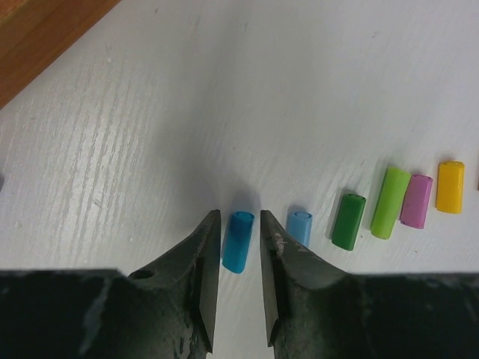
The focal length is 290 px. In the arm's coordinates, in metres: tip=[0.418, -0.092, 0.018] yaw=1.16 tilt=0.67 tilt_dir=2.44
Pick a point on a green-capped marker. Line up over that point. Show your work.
Green-capped marker: pixel (397, 179)
Going straight down, the gripper lands at: (239, 216)
Gap right in the image ≈ 0.089 m
Gap up in the image ≈ 0.015 m
Image right, in the arm's axes = (cos(yaw), sin(yaw)) = (cos(1.16), sin(1.16)) = (0.399, 0.917)
Image up, in the arm's axes = (-sin(yaw), cos(yaw)) = (-0.917, 0.399)
Move = gap right × image right + gap up × image up = 0.089 × (0.399, 0.917) + 0.015 × (-0.917, 0.399) = (0.022, 0.088) m
Target = tip + move = (0.418, -0.092) + (0.022, 0.088) = (0.440, -0.004) m
Distance to move = √(0.022² + 0.088²) = 0.091 m
Lined up to begin with (within 0.02 m)? 0.091 ≥ 0.02, so no
